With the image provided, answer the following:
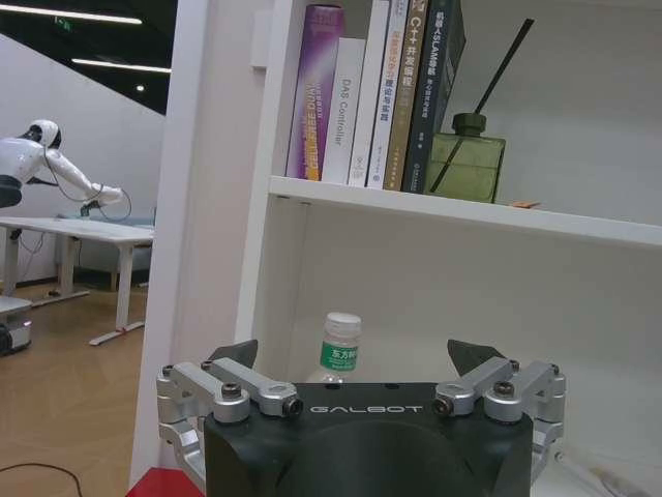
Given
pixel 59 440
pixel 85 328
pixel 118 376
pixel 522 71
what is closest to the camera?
pixel 522 71

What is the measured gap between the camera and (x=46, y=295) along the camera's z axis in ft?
11.780

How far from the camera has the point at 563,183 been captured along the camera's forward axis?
0.606m

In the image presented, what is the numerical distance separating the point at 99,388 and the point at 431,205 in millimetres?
2291

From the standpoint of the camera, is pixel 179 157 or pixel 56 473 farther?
pixel 56 473

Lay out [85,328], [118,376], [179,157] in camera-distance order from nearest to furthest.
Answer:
1. [179,157]
2. [118,376]
3. [85,328]

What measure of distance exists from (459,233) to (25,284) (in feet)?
14.219

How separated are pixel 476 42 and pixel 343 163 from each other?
0.327m

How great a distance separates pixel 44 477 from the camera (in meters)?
1.446

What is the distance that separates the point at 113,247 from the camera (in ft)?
12.746

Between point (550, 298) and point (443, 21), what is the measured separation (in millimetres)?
428

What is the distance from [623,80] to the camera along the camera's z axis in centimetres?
58.6

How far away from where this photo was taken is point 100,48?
4.443 metres

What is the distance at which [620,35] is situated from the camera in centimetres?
58.2

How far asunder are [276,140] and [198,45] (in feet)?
1.181

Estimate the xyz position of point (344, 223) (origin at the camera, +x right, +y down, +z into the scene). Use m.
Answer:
(0.022, -0.048, 0.648)

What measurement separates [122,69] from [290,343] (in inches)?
203.39

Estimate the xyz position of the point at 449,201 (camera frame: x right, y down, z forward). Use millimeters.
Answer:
(116, -51, 400)

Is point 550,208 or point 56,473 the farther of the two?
point 56,473

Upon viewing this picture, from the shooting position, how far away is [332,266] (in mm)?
655

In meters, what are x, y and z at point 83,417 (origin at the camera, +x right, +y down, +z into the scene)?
(-1.133, 0.752, 1.845)

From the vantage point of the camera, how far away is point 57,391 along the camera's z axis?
6.692 feet

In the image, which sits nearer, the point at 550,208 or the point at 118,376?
the point at 550,208
